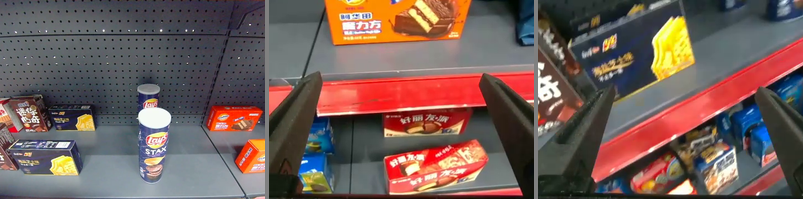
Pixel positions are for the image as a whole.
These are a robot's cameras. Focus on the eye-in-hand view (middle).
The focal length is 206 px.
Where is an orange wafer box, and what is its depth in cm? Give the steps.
Pixel: (398, 4)
Endpoints: (325, 8), (468, 8)
Size in pixels = 468 - 325 = 143 px
True size ≈ 17.2 cm
Distance = focal length × true size / size in pixels = 206 × 17.2 / 143 = 24.8 cm
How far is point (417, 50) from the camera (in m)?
0.262
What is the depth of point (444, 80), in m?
0.233
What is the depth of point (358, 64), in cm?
23.8
